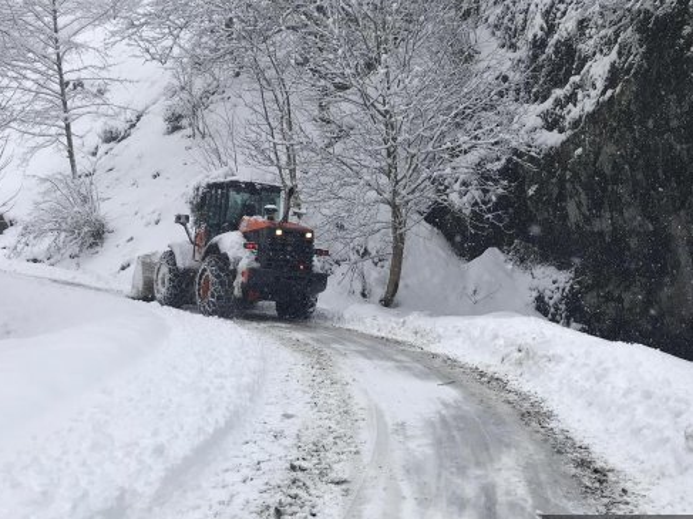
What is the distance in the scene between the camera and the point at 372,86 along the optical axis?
43.3ft

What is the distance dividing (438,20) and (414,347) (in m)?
9.25

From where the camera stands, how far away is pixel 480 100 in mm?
14244

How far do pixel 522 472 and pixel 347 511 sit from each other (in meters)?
1.37

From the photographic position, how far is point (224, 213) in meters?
12.2

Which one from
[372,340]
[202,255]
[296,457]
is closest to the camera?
[296,457]

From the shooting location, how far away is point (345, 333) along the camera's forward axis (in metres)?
10.5

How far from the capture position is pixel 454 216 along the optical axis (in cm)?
1615

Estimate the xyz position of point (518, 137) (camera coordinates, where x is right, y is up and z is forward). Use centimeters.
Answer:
(384, 274, 1400)

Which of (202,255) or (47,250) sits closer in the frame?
(202,255)

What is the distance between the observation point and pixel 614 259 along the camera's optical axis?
11986mm

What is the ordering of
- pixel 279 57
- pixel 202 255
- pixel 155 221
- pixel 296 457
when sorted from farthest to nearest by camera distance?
pixel 155 221 → pixel 279 57 → pixel 202 255 → pixel 296 457

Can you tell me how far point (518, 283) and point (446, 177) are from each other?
2.97 m

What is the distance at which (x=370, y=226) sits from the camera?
1451cm

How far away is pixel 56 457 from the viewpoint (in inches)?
146

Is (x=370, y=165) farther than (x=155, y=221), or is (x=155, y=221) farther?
(x=155, y=221)

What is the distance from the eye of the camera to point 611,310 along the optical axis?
1193 centimetres

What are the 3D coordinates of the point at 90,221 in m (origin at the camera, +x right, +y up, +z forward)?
(-9.89, 1.49, 23.14)

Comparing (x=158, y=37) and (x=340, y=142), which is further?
(x=158, y=37)

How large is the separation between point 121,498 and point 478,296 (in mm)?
12154

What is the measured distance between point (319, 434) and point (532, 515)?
1831 millimetres

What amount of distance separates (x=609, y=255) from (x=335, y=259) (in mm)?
6530

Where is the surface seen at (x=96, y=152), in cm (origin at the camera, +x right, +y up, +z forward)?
(-1235, 526, 2962)
